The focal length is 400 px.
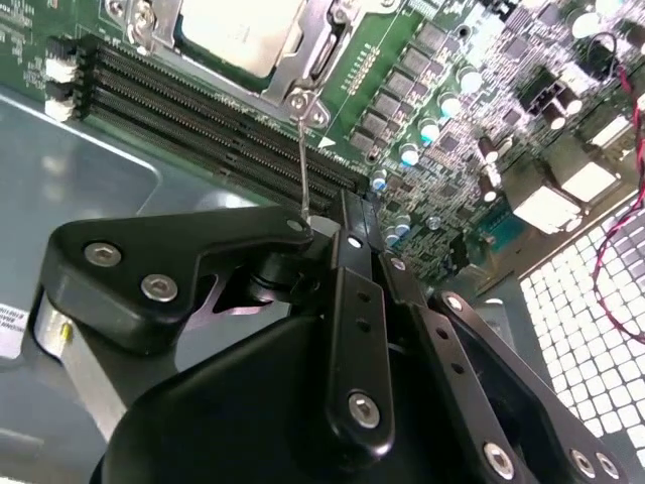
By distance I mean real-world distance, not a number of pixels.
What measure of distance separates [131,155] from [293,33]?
4.18 inches

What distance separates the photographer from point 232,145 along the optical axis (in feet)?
0.655

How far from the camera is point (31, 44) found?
17.8 cm

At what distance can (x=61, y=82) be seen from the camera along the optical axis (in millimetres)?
171

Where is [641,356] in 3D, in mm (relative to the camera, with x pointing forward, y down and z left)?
(129, 38, -105)

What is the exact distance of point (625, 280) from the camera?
144 mm

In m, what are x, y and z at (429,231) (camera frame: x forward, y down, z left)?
(0.225, -0.004, -0.061)

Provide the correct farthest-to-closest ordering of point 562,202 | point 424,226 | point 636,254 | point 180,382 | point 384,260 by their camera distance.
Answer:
point 424,226
point 562,202
point 636,254
point 384,260
point 180,382

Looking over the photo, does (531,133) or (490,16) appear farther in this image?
(531,133)

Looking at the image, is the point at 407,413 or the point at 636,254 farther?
the point at 636,254

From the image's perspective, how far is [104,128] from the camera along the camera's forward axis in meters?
0.200

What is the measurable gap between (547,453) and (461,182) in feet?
0.467

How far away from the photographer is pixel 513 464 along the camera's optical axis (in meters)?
0.066

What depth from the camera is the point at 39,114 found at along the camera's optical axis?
193mm

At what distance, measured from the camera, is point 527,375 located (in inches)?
3.91

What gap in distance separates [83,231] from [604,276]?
0.568ft

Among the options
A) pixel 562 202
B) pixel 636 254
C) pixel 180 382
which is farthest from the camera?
pixel 562 202

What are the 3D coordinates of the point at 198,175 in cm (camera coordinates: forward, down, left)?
(21.5, -3.4, 6.7)

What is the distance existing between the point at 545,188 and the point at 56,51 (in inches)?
8.17

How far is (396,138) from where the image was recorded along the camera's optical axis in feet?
0.618

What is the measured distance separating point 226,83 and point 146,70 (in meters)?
0.037

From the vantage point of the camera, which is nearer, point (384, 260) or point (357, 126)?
point (384, 260)

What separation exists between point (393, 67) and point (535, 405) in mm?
134
